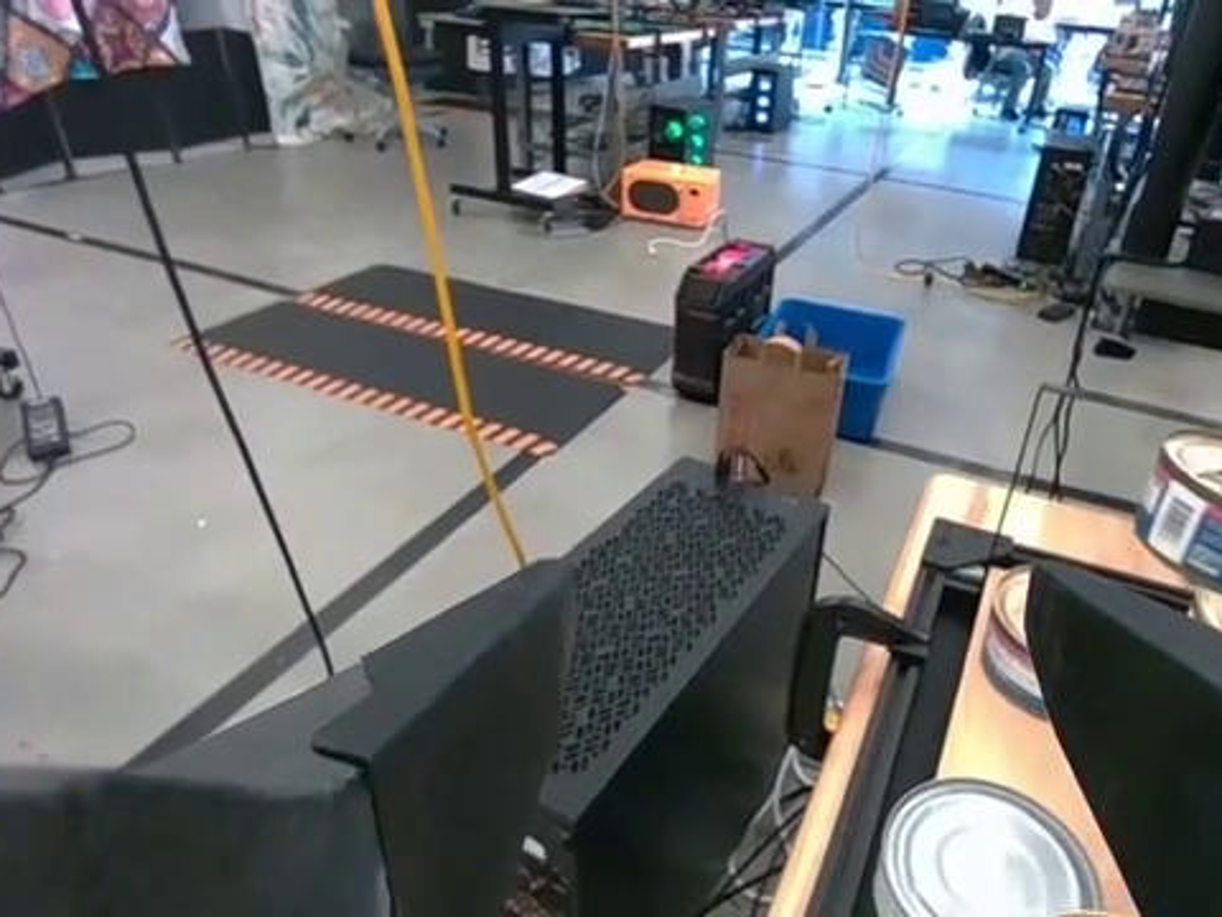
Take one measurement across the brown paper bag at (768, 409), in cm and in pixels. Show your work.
True size ≈ 30.1 cm
Endpoints: (719, 402), (837, 421)
Size in the image = sqrt((837 - 719)^2 + (421 - 402)^2) = 120 px
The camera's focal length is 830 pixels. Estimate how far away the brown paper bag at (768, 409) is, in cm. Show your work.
Depth = focal length * true size / size in the image = 830 * 30.1 / 120 = 208.2 cm
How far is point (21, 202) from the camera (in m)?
3.72
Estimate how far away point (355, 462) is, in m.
2.16
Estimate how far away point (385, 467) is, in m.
2.15
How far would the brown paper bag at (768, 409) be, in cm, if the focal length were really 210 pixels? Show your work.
Depth = focal length * true size / size in the image = 210 * 30.1 / 120 = 52.7 cm
